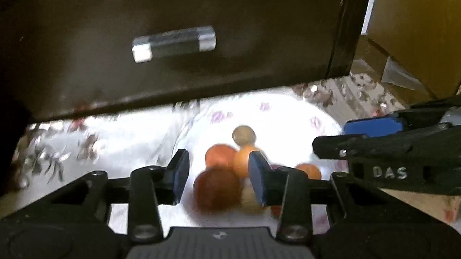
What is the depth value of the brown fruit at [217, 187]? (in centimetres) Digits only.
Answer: 19.7
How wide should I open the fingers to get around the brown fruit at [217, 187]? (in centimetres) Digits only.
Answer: 4.0
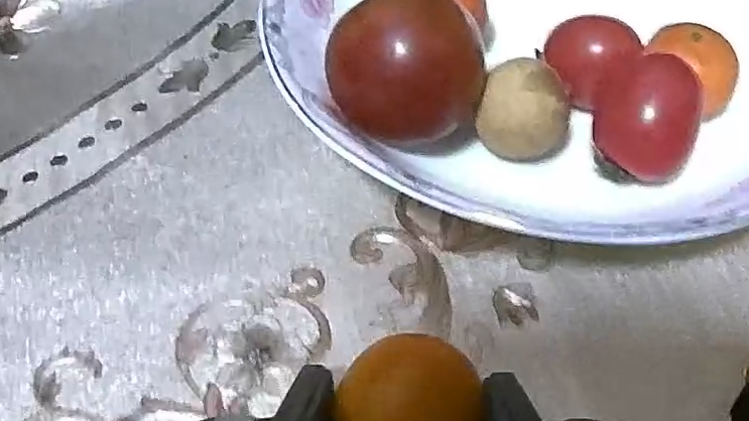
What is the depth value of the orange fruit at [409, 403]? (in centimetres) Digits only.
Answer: 13.2
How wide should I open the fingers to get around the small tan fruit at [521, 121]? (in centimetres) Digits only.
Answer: 2.4
